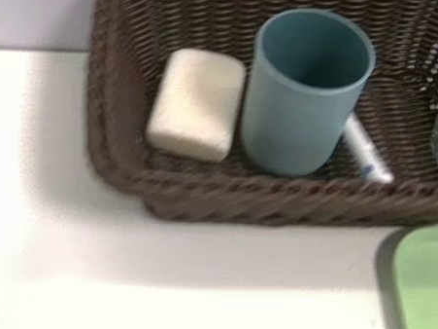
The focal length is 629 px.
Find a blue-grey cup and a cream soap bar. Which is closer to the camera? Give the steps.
Blue-grey cup: at (305, 89), depth ≈ 39.3 cm
Cream soap bar: at (197, 102), depth ≈ 46.2 cm
Comparison: 39.3 < 46.2
Closer: blue-grey cup
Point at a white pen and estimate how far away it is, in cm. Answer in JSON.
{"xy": [364, 149], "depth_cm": 48.5}
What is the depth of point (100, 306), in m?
0.415
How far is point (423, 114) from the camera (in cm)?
50.8
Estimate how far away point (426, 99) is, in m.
0.512
